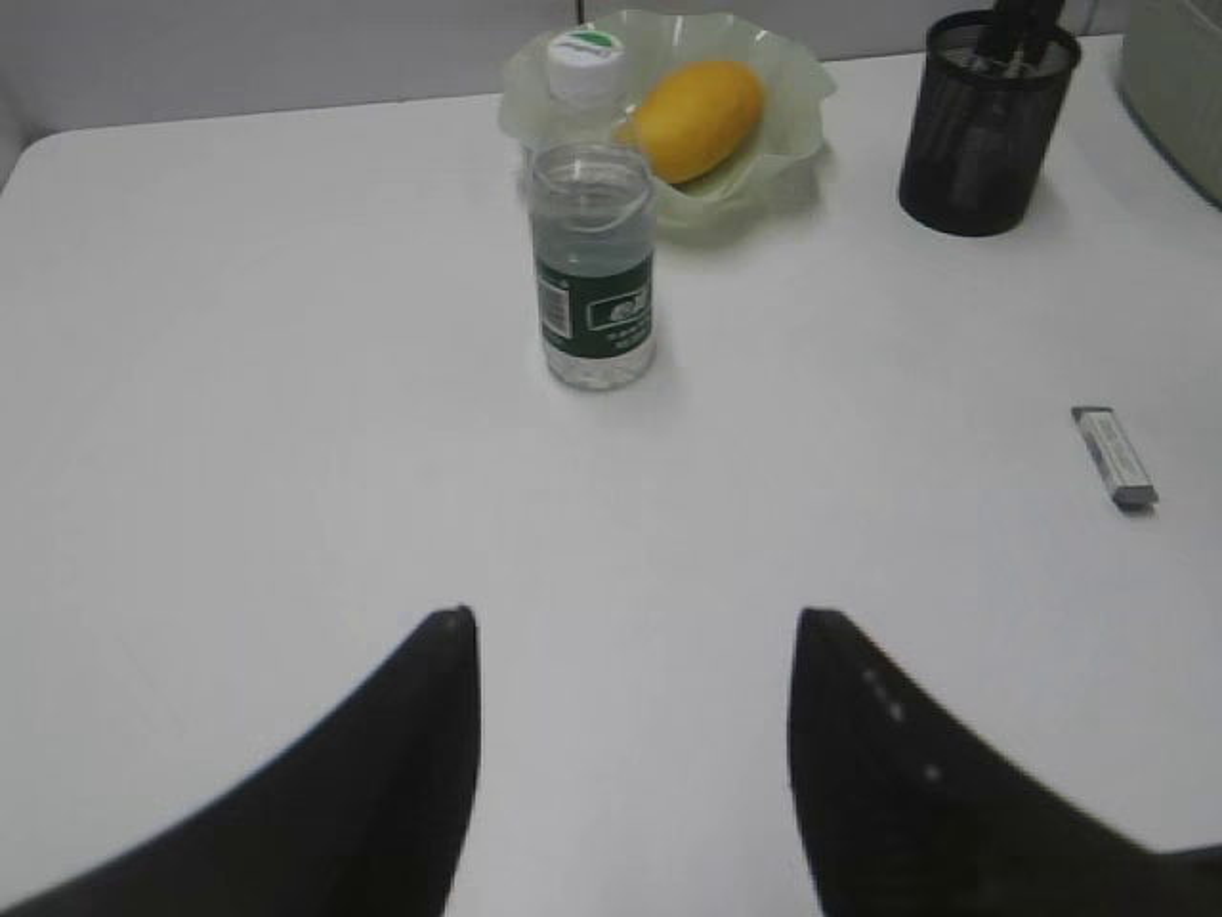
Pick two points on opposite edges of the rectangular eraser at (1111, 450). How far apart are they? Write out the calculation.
Physical span ≈ 5.5 cm
Endpoints: (1090, 408), (1140, 507)
Span in the image = √((1140 − 1090)² + (507 − 408)²) = 111 px
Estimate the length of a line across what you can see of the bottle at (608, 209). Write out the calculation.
Physical span ≈ 5.6 cm
Endpoints: (529, 209), (653, 209)
Span in the image = 653 − 529 = 124 px
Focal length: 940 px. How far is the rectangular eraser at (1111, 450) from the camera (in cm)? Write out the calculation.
Distance from the camera = focal length × physical span / span in the image = 940 × 5.5 / 111 = 46.6 cm
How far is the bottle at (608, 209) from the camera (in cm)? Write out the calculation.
Distance from the camera = focal length × physical span / span in the image = 940 × 5.6 / 124 = 42.5 cm
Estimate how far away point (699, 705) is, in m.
0.368
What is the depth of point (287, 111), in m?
0.679
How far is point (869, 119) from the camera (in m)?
0.656
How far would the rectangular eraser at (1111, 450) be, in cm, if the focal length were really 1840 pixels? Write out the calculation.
Distance from the camera = focal length × physical span / span in the image = 1840 × 5.5 / 111 = 91.2 cm
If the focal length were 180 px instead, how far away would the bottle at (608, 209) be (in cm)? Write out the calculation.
Distance from the camera = focal length × physical span / span in the image = 180 × 5.6 / 124 = 8.1 cm
